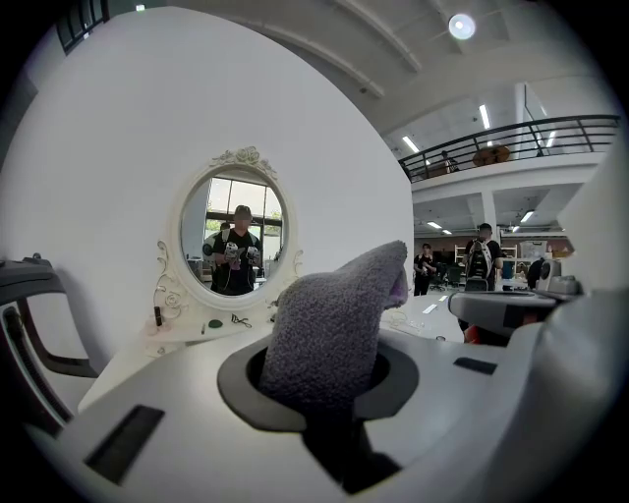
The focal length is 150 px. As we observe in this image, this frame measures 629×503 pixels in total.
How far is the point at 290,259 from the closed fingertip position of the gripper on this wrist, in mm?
574

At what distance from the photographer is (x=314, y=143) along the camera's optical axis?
733 millimetres

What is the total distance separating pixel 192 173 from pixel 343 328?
2.305ft

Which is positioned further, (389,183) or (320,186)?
(389,183)

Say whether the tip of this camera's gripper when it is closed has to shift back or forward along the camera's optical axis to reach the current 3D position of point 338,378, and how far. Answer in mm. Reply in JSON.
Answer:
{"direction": "back", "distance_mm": 52}

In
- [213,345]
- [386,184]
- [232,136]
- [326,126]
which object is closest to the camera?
[213,345]

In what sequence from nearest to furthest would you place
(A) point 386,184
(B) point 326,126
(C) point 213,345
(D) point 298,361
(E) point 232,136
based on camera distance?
(D) point 298,361 < (C) point 213,345 < (E) point 232,136 < (B) point 326,126 < (A) point 386,184

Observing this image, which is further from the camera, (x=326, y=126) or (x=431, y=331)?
(x=326, y=126)

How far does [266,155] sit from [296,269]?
547 mm

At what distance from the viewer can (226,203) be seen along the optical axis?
0.56 meters

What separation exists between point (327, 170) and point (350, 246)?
0.46 m

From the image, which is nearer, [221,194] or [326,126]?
[221,194]

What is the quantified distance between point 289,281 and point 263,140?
66.9 centimetres

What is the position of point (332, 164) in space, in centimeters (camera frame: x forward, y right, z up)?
(80.3, 10.7, 50.7)

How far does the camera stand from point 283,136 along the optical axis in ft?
2.06

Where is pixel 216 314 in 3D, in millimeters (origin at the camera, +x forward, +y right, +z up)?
(503, -390, -259)

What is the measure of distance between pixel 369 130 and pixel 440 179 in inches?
114.38

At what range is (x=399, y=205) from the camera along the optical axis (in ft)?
4.19

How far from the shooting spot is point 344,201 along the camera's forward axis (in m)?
0.85

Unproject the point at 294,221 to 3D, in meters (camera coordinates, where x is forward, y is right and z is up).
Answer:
(0.678, -0.094, 0.133)

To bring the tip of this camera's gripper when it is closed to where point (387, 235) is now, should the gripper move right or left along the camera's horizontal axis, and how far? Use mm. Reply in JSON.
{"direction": "right", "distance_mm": 580}

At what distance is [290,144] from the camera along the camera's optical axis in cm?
65.2

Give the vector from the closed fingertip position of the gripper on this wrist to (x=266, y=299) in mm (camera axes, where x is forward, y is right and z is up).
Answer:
(508, -217, -162)

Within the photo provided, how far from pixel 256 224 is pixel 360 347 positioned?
0.65 metres

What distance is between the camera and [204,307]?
18.95 inches

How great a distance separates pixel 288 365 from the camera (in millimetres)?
61

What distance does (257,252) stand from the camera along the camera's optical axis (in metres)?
0.63
